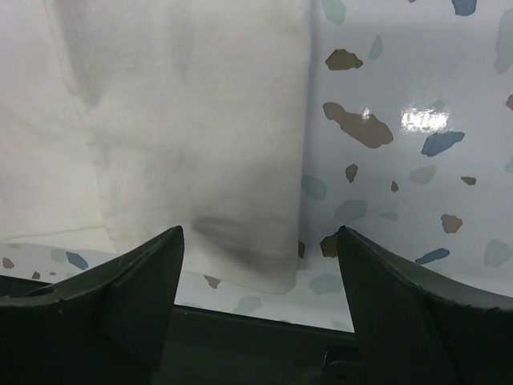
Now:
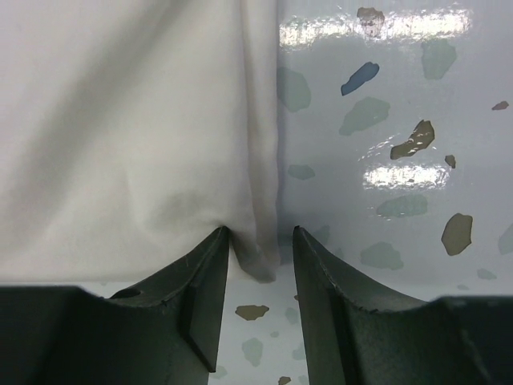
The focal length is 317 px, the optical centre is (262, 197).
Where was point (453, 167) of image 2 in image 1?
out of view
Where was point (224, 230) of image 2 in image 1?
on the gripper
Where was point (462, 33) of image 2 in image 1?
out of view
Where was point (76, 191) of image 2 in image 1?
out of view
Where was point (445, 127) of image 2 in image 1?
out of view
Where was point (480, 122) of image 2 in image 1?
out of view
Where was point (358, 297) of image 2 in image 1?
on the gripper
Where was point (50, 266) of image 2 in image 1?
out of view
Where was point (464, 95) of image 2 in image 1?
out of view
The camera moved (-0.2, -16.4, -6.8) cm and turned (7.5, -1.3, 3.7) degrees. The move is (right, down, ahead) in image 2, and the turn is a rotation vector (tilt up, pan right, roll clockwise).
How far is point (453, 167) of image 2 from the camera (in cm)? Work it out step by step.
Same point in image 1: out of view, so can't triangulate
Depth ≈ 12.7 cm
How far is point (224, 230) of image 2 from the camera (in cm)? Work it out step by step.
Same point in image 1: it moves with the camera, so can't triangulate
Depth ≈ 13.8 cm
